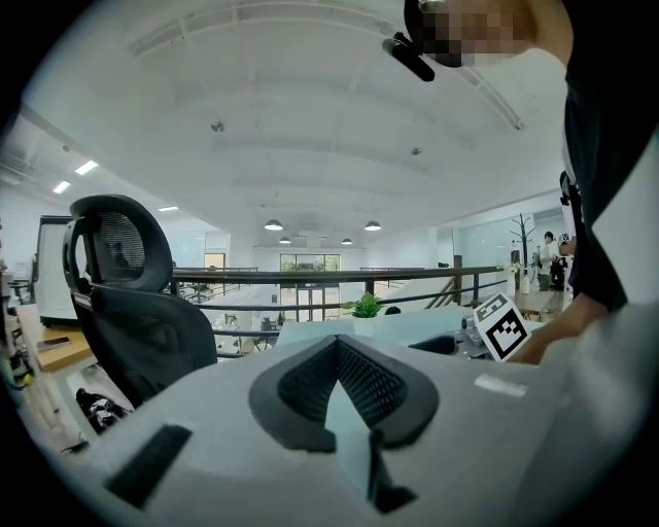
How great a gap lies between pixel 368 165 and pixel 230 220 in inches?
177.88

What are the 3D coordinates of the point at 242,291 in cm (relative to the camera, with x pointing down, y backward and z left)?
(115.5, -543.8, 347.8)

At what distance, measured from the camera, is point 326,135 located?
2.719 meters

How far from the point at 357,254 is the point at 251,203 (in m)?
4.620

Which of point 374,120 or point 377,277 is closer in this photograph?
point 377,277

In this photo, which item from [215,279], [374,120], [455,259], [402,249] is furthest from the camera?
[402,249]

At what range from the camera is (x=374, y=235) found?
648.5 cm

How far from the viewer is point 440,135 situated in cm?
228.7

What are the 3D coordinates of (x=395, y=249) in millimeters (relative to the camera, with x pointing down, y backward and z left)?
(-453, -5480, -2317)

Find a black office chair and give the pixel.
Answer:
(125,300)

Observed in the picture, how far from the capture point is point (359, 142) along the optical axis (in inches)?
114.27

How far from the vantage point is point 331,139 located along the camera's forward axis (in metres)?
2.834

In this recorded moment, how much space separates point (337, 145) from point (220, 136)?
253.0 cm

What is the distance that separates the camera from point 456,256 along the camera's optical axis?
3.184m

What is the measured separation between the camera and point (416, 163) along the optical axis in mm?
3333

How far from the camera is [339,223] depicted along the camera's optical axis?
6384 mm

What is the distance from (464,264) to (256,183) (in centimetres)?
722.8

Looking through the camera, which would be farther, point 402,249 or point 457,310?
point 402,249
